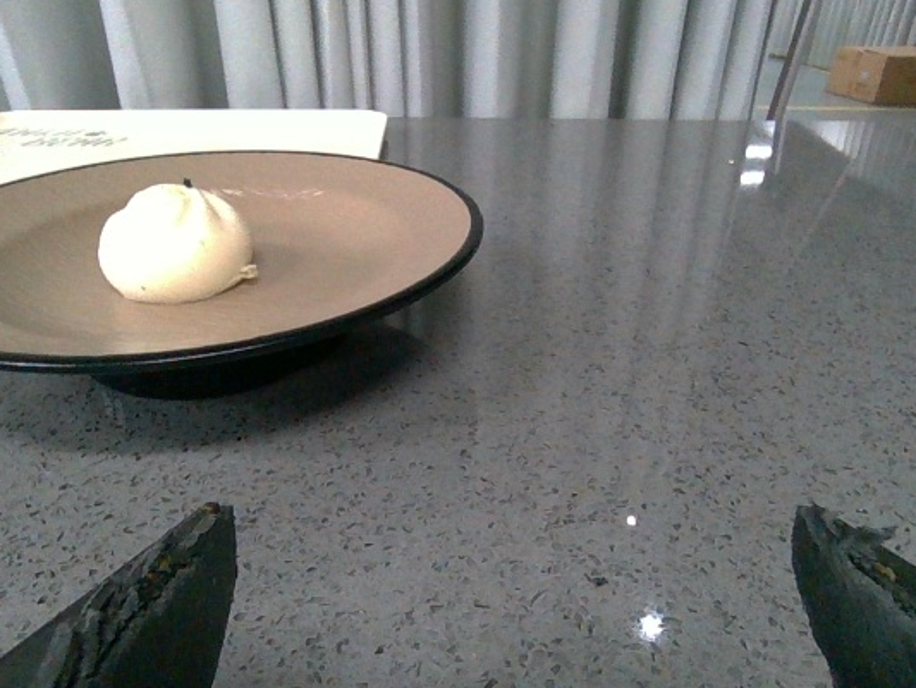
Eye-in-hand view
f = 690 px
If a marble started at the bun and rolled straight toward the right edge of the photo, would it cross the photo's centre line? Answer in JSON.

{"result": "yes"}

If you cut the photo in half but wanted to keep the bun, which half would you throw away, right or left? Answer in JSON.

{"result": "right"}

